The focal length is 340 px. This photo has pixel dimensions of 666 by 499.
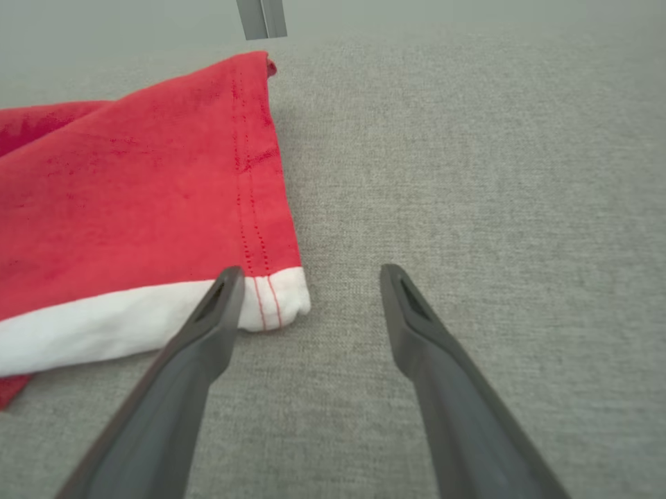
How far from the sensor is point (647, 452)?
93mm

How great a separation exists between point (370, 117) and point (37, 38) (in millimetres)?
775

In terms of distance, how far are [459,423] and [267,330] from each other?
0.226ft

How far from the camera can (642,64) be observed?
0.21 m

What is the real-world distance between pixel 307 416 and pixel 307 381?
0.01 meters

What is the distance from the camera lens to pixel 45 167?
0.12 meters

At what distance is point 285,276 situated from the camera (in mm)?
111

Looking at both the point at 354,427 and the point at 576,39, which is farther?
the point at 576,39

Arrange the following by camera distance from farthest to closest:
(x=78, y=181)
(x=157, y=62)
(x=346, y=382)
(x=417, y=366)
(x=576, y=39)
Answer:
(x=157, y=62), (x=576, y=39), (x=78, y=181), (x=346, y=382), (x=417, y=366)

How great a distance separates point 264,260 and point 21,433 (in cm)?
9.9

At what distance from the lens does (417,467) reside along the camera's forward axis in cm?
9.3

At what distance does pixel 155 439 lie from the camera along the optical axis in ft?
0.19

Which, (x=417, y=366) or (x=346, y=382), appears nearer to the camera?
(x=417, y=366)

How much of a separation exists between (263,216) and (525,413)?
0.327ft

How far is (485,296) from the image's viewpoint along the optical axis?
0.392ft

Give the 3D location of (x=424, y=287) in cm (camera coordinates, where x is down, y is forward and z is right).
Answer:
(1.3, 12.2, 3.2)

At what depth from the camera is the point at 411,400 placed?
0.335ft

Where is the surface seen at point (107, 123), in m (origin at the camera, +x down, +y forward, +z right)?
(-0.053, 0.134, -0.094)

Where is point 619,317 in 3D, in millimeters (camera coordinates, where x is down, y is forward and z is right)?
(21, 113, 89)

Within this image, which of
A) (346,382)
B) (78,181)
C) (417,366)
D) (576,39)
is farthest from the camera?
(576,39)

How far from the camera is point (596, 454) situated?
0.09 metres

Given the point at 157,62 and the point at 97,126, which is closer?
the point at 97,126

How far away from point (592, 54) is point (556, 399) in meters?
0.23
